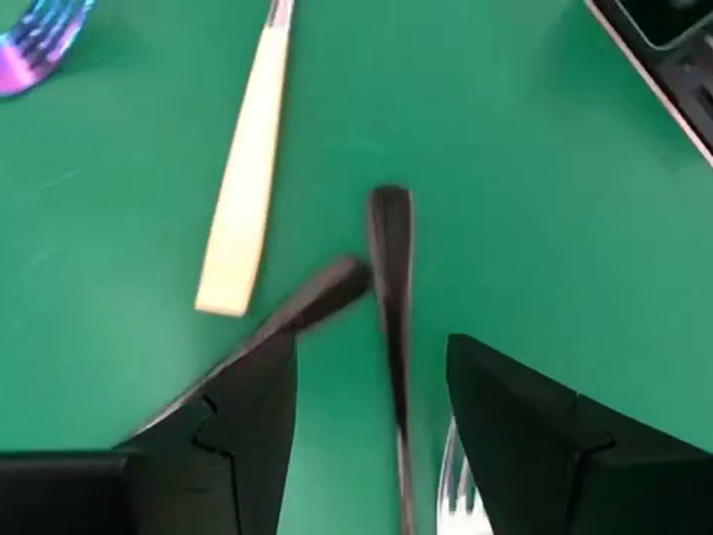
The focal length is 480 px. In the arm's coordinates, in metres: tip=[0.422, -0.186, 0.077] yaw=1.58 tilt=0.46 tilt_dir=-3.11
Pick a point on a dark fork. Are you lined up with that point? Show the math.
Dark fork: at (391, 297)
Spot straight below the gripper: (358, 344)
Gap right in the picture ≈ 0.012 m
Gap up in the picture ≈ 0.017 m
Picture right, in the arm's axes = (cos(yaw), sin(yaw)) = (cos(1.58), sin(1.58)) = (-0.009, 1.000)
Picture up, in the arm's axes = (-sin(yaw), cos(yaw)) = (-1.000, -0.009)
Move = gap right · picture right + gap up · picture up = 0.012 · (-0.009, 1.000) + 0.017 · (-1.000, -0.009) = (-0.017, 0.012) m
New position = tip + move = (0.422, -0.186) + (-0.017, 0.012) = (0.405, -0.174) m
Length of the move = √((-0.017)² + 0.012²) = 0.021 m
Lined up (within 0.02 m)? 0.021 ≥ 0.02, so no
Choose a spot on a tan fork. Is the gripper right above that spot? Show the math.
Tan fork: at (245, 170)
Spot straight below the gripper: (358, 344)
Gap right in the picture ≈ -0.041 m
Gap up in the picture ≈ 0.063 m
Picture right, in the arm's axes = (cos(yaw), sin(yaw)) = (cos(1.58), sin(1.58)) = (-0.009, 1.000)
Picture up, in the arm's axes = (-sin(yaw), cos(yaw)) = (-1.000, -0.009)
Move = gap right · picture right + gap up · picture up = -0.041 · (-0.009, 1.000) + 0.063 · (-1.000, -0.009) = (-0.063, -0.042) m
New position = tip + move = (0.422, -0.186) + (-0.063, -0.042) = (0.359, -0.228) m
Length of the move = √((-0.063)² + (-0.042)²) = 0.076 m
Lined up (within 0.02 m)? 0.076 ≥ 0.02, so no
